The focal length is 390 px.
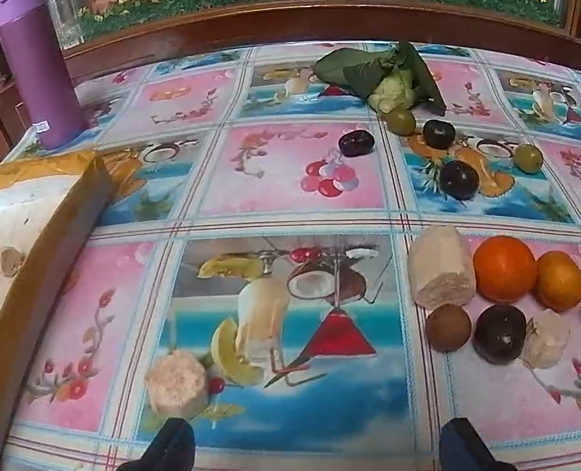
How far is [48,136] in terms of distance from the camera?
395mm

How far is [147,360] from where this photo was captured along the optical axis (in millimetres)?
181

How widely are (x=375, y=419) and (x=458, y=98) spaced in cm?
35.9

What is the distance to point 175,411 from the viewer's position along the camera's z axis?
0.150 m

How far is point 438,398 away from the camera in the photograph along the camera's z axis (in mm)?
152

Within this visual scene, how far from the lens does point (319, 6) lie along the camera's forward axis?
102.6 cm

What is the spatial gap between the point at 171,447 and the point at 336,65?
389mm

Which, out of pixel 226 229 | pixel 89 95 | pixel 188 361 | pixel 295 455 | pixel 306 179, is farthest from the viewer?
pixel 89 95

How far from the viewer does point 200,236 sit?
243 mm

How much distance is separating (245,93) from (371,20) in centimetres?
85.8

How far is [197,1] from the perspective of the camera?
1.070 meters

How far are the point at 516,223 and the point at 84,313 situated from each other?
280mm

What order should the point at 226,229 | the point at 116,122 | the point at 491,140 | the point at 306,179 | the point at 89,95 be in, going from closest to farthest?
the point at 226,229, the point at 306,179, the point at 491,140, the point at 116,122, the point at 89,95

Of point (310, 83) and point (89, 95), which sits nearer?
point (310, 83)

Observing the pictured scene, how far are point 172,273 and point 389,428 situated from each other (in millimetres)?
147

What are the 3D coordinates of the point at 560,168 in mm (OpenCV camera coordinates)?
(234, -72, 284)

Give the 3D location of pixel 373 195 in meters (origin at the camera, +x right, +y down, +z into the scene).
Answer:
(0.054, -0.028, 0.257)

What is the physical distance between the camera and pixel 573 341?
0.163 meters

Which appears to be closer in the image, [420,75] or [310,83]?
[420,75]

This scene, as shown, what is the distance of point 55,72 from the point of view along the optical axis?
361 mm

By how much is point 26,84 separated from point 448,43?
3.763 ft

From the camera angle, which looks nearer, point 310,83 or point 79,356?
point 79,356

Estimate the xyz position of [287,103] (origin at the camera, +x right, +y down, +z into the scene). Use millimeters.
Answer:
(-5, -135, 384)
